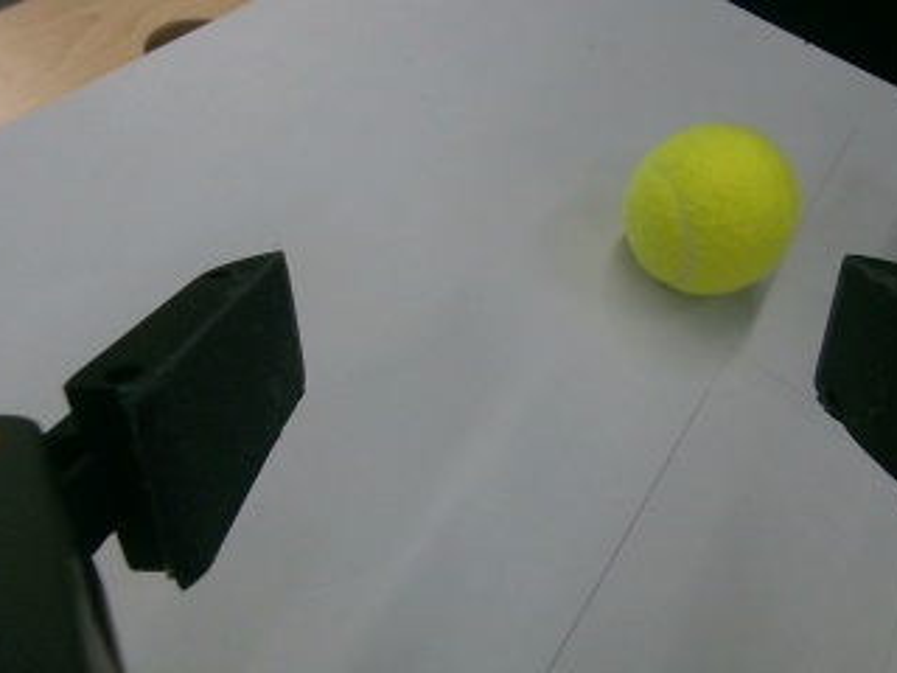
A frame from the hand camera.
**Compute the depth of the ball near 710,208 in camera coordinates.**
Close to 0.216 meters.

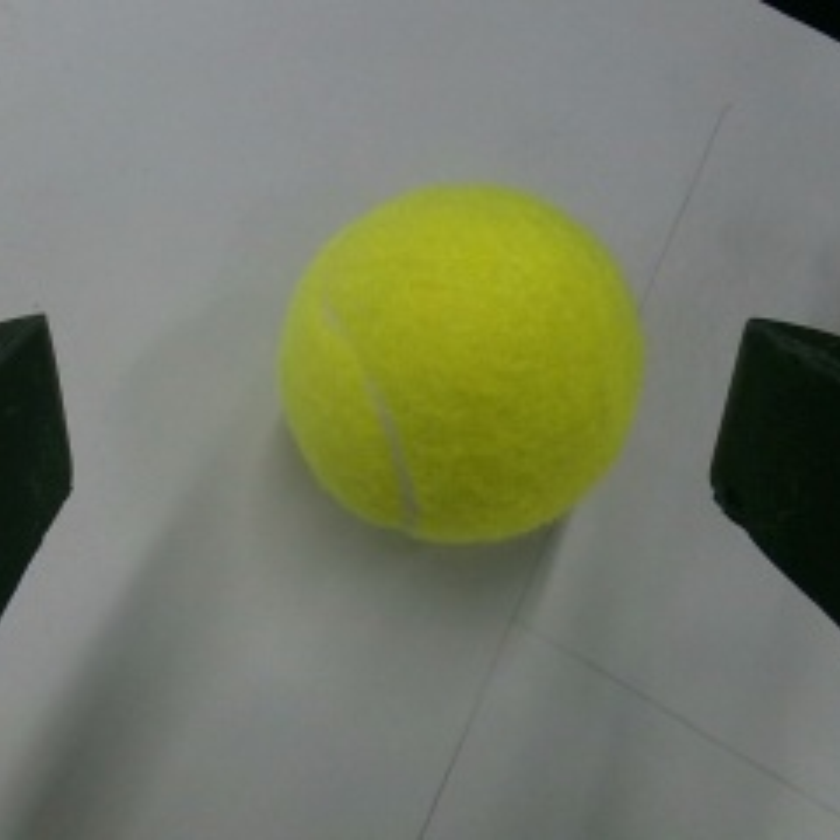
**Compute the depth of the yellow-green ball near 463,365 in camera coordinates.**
Close to 0.114 meters.

